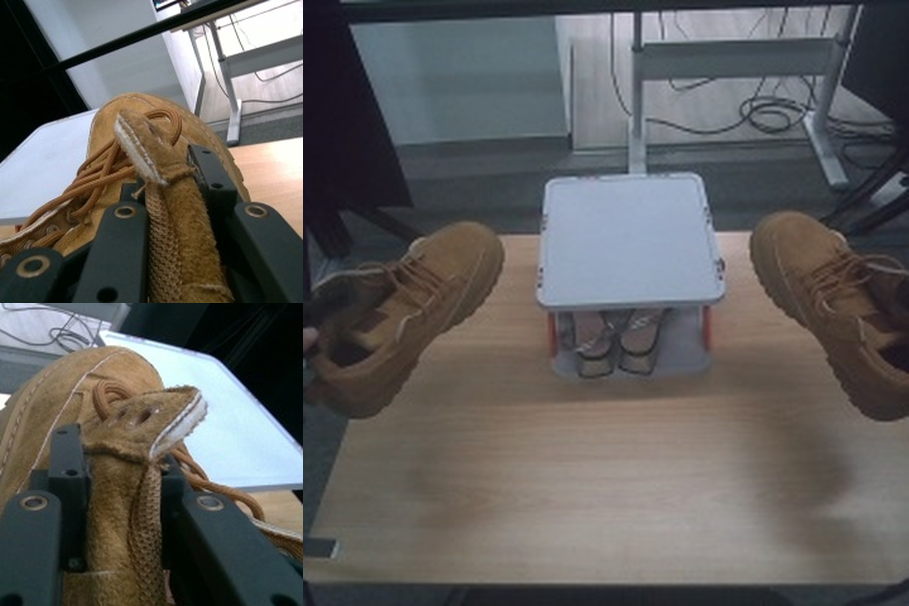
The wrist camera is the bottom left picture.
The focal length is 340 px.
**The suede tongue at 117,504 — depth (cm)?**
Approximately 8.5 cm.

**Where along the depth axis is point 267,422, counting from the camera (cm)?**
Approximately 50.0 cm.

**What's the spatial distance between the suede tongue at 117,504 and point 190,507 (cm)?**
Approximately 1.8 cm.

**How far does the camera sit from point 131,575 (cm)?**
Approximately 7.9 cm.

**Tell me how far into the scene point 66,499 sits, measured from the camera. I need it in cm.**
Approximately 8.1 cm.

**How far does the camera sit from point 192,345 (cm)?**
Approximately 189.2 cm.

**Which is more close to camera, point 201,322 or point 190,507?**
Point 190,507.

